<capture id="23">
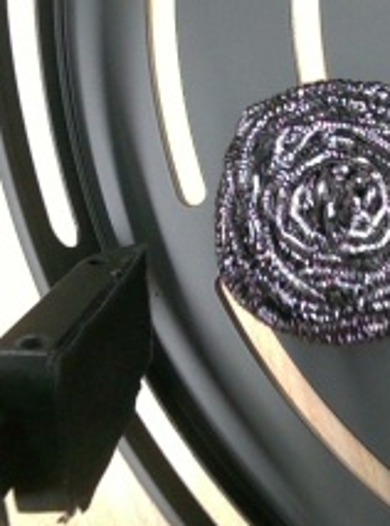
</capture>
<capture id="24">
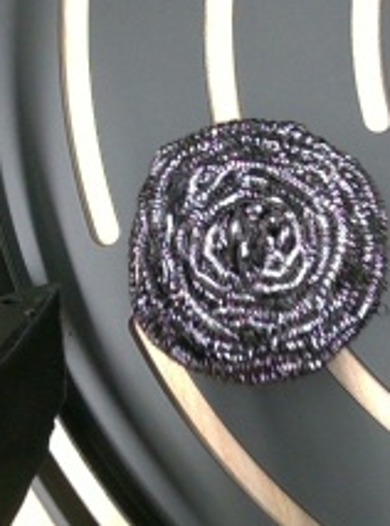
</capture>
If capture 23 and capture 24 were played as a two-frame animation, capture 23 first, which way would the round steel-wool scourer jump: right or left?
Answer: Left
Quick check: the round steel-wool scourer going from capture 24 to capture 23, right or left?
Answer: Right
